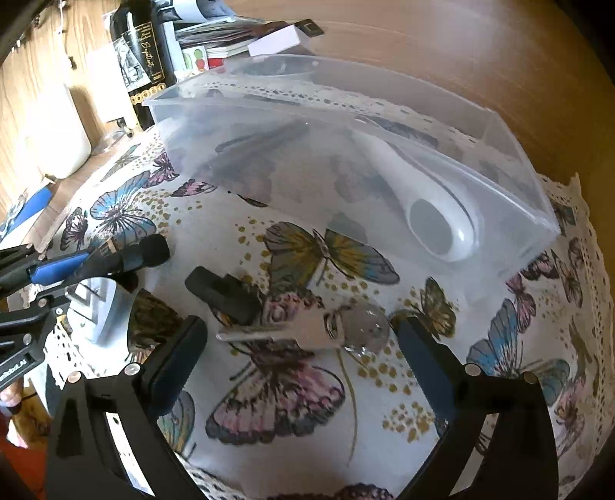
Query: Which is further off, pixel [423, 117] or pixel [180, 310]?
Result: pixel [423, 117]
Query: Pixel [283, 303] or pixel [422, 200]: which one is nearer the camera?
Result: pixel [422, 200]
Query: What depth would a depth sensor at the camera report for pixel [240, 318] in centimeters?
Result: 11 centimetres
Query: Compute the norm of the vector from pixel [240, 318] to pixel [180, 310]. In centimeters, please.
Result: 4 centimetres
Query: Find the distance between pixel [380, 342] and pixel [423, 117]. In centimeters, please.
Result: 27 centimetres
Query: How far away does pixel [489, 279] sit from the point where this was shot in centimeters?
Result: 11 centimetres
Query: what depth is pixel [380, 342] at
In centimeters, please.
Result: 11 centimetres
